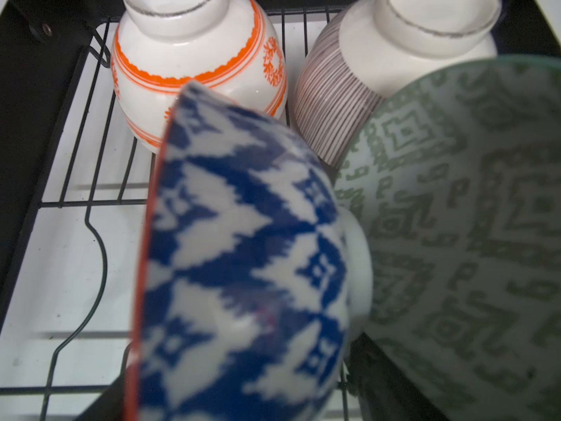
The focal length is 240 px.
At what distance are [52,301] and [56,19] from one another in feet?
0.56

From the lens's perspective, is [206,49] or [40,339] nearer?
[206,49]

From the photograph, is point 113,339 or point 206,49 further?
point 113,339

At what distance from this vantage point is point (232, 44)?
113 millimetres

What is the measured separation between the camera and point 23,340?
0.13 meters

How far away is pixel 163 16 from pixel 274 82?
60 mm

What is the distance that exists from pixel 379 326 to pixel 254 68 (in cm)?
13.8

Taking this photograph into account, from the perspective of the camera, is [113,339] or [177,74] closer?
[177,74]

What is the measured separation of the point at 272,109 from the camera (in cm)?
14.0

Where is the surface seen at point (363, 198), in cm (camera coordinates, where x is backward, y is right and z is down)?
(-13.1, 4.4, -0.6)

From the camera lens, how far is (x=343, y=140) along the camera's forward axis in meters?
0.13

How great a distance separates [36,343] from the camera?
0.428 ft

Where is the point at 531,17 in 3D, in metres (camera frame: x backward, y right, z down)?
(-0.130, 0.128, -0.093)

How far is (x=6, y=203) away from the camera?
112 millimetres

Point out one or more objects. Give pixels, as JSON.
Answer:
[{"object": "blue-and-white orange-rimmed ceramic bowl", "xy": [240, 255]}]

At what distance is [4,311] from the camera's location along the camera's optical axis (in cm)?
11.1

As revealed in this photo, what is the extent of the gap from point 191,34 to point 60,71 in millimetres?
113

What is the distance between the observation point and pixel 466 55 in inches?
4.30
